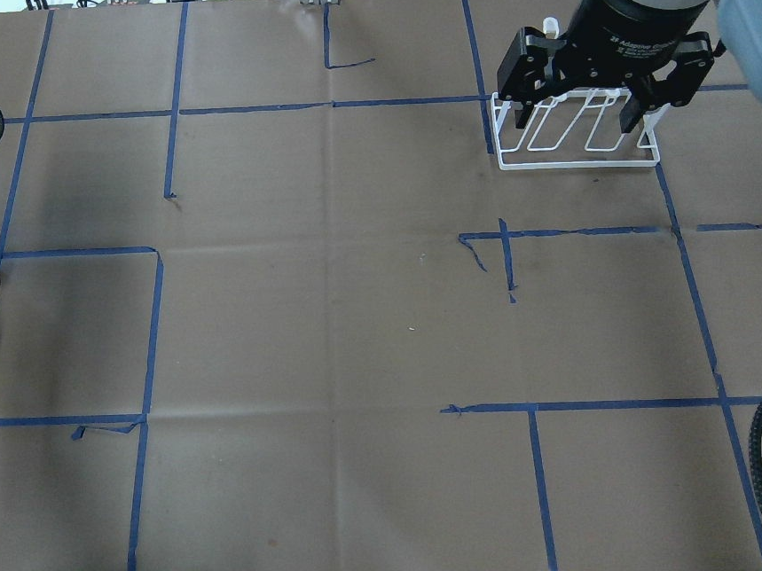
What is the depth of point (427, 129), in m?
0.951
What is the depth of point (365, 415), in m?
0.780
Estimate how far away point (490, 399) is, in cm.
78.1
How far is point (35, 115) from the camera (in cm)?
100.2
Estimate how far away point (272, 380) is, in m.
0.806
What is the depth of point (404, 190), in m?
0.911
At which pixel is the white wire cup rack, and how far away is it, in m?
(577, 129), 0.935 m
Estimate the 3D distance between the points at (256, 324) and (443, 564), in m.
0.366
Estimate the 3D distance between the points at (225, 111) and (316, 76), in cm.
15.7
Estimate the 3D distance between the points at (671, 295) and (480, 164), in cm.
31.3
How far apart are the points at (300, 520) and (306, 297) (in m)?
0.283
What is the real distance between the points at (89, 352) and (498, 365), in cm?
54.2
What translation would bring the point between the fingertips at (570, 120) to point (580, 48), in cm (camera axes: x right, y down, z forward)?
-3.9, -2.8, -11.3
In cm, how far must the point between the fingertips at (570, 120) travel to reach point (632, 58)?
13.5
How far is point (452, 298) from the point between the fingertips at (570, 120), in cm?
33.7
